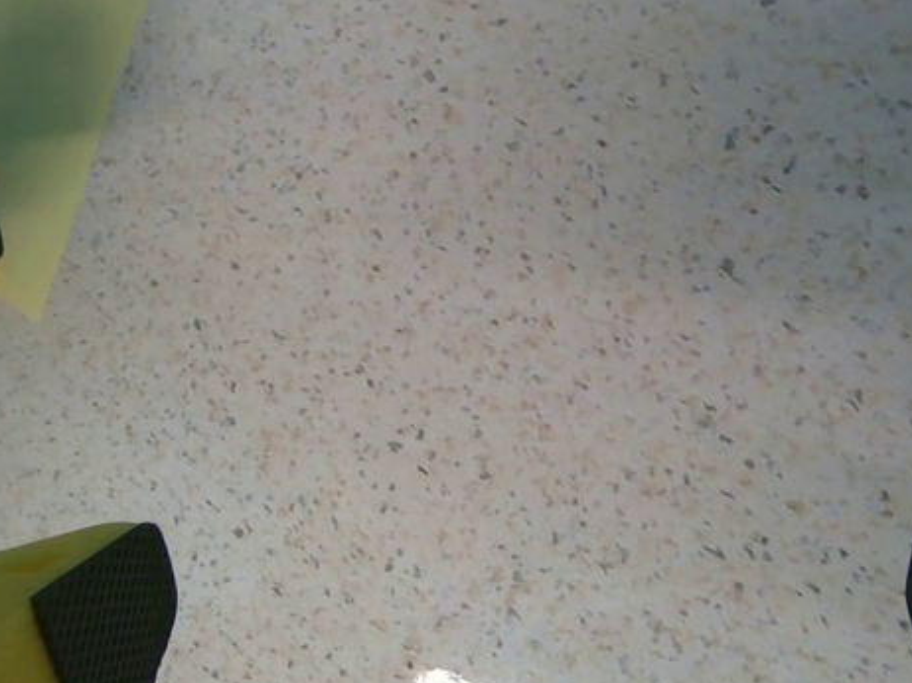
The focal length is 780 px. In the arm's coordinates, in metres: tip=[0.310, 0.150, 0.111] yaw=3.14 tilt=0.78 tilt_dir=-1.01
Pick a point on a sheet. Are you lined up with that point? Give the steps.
Sheet: at (44, 30)
Spot straight below the gripper: (741, 487)
Error right in the picture: about -0.303 m
Error up in the picture: about 0.192 m
Picture right, in the arm's axes = (cos(yaw), sin(yaw)) = (cos(3.14), sin(3.14)) = (-1.000, 0.002)
Picture up, in the arm's axes = (-sin(yaw), cos(yaw)) = (-0.002, -1.000)
Move = error right * picture right + error up * picture up = -0.303 * (-1.000, 0.002) + 0.192 * (-0.002, -1.000) = (0.303, -0.193) m
Goal = tip + move = (0.310, 0.150) + (0.303, -0.193) = (0.613, -0.043) m
Distance to move = sqrt(0.303^2 + (-0.193)^2) = 0.359 m
Lined up (within 0.02 m)? 0.359 >= 0.02, so no
